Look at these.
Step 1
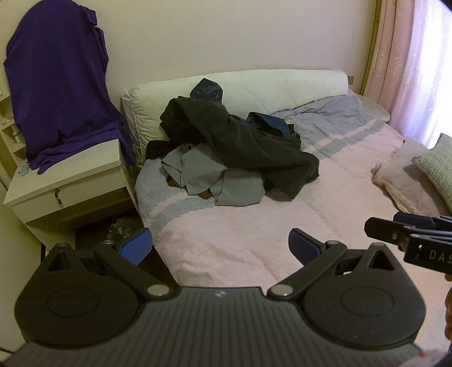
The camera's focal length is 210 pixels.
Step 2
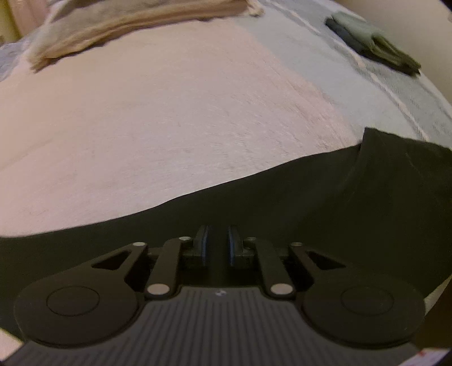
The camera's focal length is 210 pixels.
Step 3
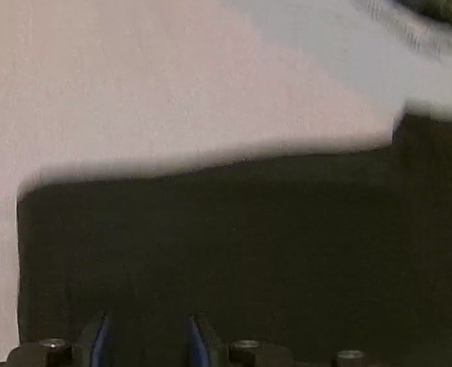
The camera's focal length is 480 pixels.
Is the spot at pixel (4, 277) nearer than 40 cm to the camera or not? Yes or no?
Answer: yes
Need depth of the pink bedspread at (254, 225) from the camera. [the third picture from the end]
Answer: I'd say 61.6 cm.
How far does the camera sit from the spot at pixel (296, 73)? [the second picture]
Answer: Approximately 34.6 cm.
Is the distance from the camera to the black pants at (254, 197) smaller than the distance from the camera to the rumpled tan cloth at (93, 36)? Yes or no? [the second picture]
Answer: yes
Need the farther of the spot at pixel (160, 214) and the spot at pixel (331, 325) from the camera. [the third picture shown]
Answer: The spot at pixel (160, 214) is the farther one.
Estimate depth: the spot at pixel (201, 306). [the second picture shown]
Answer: Roughly 5.4 cm.
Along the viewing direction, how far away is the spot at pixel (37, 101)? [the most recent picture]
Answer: Around 33.5 cm.
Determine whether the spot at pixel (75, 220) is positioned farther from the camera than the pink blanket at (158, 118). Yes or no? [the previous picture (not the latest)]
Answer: no
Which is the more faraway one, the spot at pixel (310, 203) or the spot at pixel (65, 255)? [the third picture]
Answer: It would be the spot at pixel (310, 203).
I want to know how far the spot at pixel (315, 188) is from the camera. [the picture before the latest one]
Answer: Estimated at 19.5 cm.
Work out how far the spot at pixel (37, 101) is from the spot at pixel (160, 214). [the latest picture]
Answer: Looks like 18.0 cm.
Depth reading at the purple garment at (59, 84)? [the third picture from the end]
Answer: Depth: 58.9 cm.
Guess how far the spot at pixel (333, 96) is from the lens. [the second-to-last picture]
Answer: Close to 31.6 cm.
